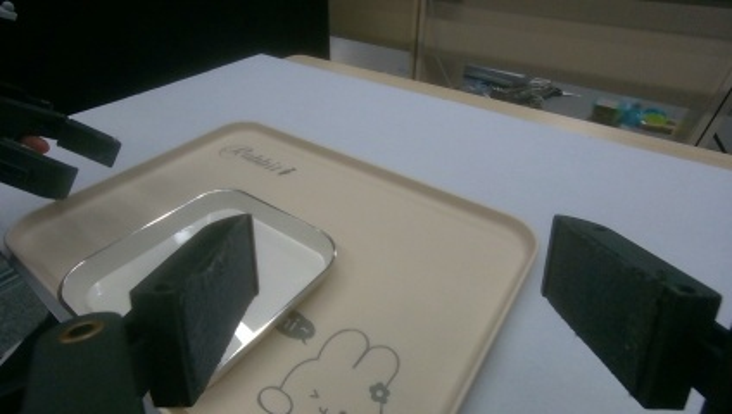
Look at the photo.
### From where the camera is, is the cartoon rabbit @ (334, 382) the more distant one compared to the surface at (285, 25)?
no

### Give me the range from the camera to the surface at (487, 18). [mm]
1138

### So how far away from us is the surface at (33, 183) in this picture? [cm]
22.5

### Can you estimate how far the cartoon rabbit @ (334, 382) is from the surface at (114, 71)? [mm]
650

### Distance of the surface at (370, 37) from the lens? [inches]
51.9

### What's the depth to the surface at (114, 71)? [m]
0.618

